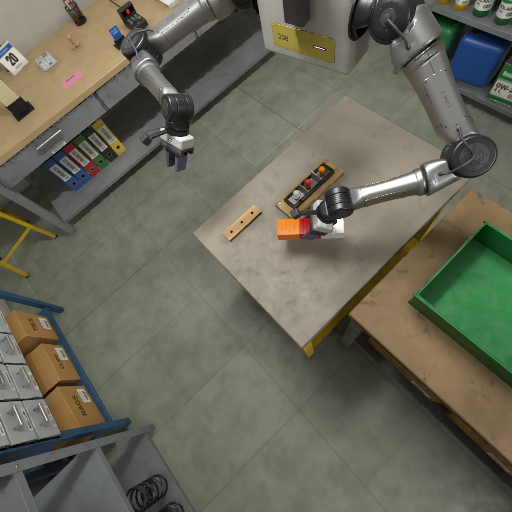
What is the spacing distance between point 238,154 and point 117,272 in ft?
4.05

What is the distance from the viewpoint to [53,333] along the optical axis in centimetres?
193.0

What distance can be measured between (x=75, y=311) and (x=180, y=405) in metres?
1.01

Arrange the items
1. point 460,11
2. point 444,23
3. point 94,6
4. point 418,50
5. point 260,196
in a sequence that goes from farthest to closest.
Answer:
point 94,6 > point 444,23 > point 460,11 > point 260,196 > point 418,50

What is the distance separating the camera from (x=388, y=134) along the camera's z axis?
1258 mm

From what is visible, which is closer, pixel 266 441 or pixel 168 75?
pixel 266 441

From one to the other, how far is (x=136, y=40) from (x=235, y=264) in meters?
0.79

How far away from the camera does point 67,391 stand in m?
1.65

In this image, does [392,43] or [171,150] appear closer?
[392,43]

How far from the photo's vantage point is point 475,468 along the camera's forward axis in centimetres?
145.6

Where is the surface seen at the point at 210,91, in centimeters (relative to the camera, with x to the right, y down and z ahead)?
(-36.4, -131.6, 251.2)

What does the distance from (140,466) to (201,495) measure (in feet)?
1.15

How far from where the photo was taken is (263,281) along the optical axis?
1138 millimetres

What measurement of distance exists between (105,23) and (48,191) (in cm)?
126.9

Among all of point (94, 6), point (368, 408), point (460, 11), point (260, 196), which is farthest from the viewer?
point (94, 6)

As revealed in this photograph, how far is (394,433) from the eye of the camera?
1564 mm

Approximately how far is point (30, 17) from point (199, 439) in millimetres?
2800

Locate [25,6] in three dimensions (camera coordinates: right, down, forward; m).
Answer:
(-1.446, -1.565, 1.969)

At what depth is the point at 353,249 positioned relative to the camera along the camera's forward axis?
1.12m

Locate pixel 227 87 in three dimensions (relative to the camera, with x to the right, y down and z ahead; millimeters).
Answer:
(-230, -1358, 2530)

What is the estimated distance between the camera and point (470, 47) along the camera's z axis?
1.88 metres

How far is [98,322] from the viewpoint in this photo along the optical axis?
210.1cm

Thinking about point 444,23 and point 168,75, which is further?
point 168,75
